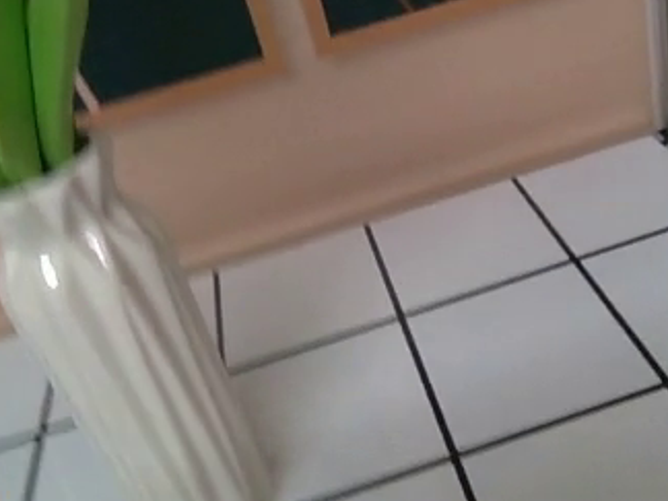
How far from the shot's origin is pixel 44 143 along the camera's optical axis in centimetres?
24.9

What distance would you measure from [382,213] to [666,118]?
0.686ft

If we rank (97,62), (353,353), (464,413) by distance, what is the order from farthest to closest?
1. (97,62)
2. (353,353)
3. (464,413)

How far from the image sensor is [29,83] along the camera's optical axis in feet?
0.76

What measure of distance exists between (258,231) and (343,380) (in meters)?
0.17

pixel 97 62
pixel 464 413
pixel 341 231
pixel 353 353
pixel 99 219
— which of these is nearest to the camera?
pixel 99 219

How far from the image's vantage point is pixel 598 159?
0.51 metres

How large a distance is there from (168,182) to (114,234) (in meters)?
0.26

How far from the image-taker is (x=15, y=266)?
0.27 metres

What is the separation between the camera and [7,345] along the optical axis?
51.8 cm

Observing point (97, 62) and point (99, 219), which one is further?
point (97, 62)

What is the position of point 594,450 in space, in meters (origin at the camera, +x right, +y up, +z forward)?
(0.109, -0.083, 0.343)

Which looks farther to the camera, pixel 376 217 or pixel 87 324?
pixel 376 217

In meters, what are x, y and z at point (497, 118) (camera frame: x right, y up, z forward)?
(0.112, 0.090, 0.546)

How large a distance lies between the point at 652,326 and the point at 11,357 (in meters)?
0.37

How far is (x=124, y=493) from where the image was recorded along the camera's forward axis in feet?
1.09

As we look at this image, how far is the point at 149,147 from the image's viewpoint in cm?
51.6

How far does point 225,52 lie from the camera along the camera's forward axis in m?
0.49

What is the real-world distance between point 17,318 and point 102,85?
0.24m

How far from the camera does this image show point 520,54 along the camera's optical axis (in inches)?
20.62

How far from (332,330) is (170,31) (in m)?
0.20

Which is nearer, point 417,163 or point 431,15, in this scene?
point 431,15

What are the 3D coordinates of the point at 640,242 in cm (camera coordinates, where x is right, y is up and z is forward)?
(16.7, 0.5, 43.9)
